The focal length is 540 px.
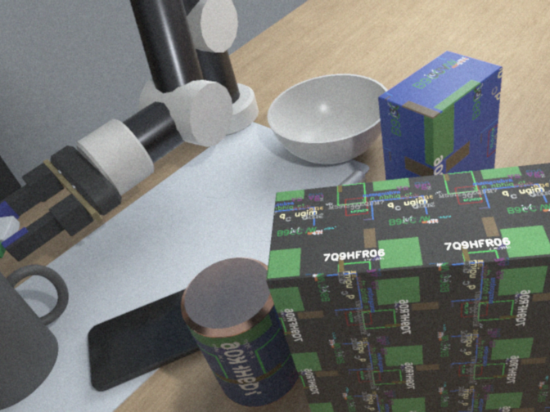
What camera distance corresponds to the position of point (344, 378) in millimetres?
306

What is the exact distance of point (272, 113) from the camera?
67.0 centimetres

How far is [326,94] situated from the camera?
71.1 centimetres

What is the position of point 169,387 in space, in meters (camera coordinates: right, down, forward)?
(-0.093, 0.160, 0.478)

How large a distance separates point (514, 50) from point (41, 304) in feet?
2.34

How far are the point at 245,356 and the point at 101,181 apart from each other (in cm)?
24.8

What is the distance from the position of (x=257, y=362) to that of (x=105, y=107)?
8.409ft

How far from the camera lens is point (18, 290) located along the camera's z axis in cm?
61.1

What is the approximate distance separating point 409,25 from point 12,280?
2.357 ft

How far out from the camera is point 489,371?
29.1 centimetres

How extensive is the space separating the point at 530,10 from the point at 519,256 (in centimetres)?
77.7

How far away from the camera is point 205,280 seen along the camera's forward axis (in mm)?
412

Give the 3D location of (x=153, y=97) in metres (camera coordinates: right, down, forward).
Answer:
(-0.131, -0.118, 0.591)

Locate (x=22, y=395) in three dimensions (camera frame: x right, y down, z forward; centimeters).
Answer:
(-22.7, 17.1, 49.9)

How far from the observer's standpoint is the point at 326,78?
700 mm

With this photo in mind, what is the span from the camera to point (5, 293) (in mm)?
471

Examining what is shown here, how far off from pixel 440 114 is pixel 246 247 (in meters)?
0.26

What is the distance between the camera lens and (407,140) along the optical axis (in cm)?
45.3
